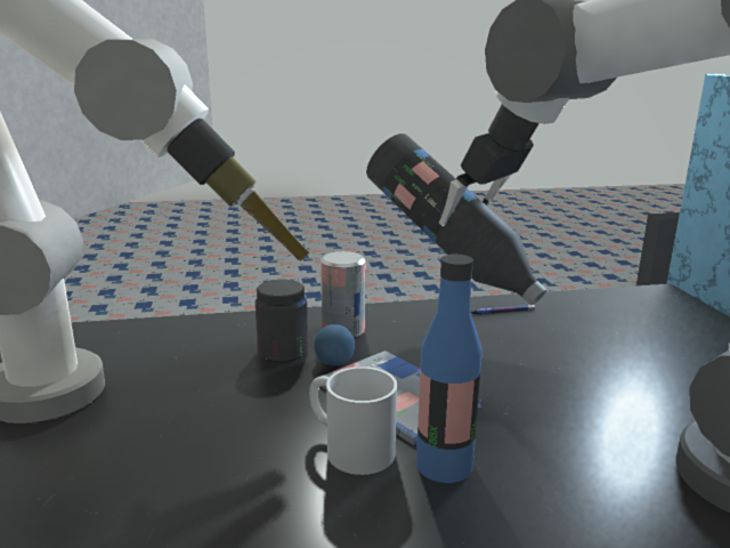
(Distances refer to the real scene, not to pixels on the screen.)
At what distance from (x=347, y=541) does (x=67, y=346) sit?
429mm

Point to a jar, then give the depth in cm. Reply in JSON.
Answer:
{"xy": [281, 320], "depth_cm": 86.1}

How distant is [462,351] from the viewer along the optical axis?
23.74 inches

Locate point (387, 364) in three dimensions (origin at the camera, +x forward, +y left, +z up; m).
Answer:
(0.865, -0.030, -0.124)

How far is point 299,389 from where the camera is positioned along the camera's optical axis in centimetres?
82.0

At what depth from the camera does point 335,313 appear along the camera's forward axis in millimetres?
939

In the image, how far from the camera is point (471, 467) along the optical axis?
0.66 metres

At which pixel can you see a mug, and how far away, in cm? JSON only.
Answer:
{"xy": [358, 421], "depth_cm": 63.9}

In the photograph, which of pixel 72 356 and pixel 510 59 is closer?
pixel 510 59

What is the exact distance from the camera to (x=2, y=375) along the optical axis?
779mm

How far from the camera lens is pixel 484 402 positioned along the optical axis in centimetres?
79.5

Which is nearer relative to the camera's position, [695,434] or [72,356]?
[695,434]

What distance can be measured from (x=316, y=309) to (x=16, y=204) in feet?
1.63

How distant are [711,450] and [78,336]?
2.797ft

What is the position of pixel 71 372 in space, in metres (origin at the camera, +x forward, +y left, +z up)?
(0.784, 0.362, -0.122)

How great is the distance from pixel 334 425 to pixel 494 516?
179 millimetres

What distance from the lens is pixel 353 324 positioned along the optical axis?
0.95 metres

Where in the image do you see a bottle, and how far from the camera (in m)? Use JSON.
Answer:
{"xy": [449, 379], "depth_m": 0.609}

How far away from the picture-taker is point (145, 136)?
27.02 inches

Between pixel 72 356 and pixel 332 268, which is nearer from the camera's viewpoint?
pixel 72 356
